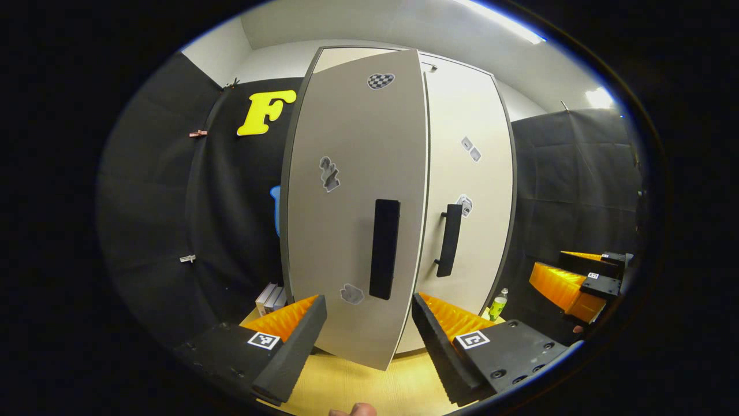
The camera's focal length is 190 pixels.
Prompt: Depth reading at the spot at (424, 305)?
A) 118 millimetres
B) 258 millimetres
C) 80 millimetres
D) 175 millimetres
Response: A)

Prompt: How far away does the spot at (235, 281) sit from the point where this was shot?
A) 436 millimetres
B) 716 millimetres
Response: B)

Prompt: Could you work out the distance between the spot at (424, 305) and the spot at (294, 171)?
A) 340 millimetres
B) 113 millimetres
C) 65 millimetres
D) 196 millimetres
Response: A)

Prompt: Would the spot at (252, 159) be farther from the viewpoint than the spot at (296, 103)?
A) Yes
B) No
Response: A)

Prompt: Tell me how far into the scene the spot at (429, 130) sits, measured from the camera.
A) 787 millimetres
B) 106 millimetres
C) 207 millimetres
D) 404 millimetres
Response: C)

Prompt: What's the depth of the spot at (319, 88) in this frame?
A) 303 millimetres
B) 181 millimetres
Response: A)

Prompt: i need the depth for the spot at (294, 171)
A) 93 millimetres
B) 179 millimetres
C) 656 millimetres
D) 342 millimetres
Response: D)

Prompt: Can you estimate how far the spot at (252, 159) is from the spot at (429, 130)?
A) 850 millimetres
B) 1521 millimetres
Response: A)

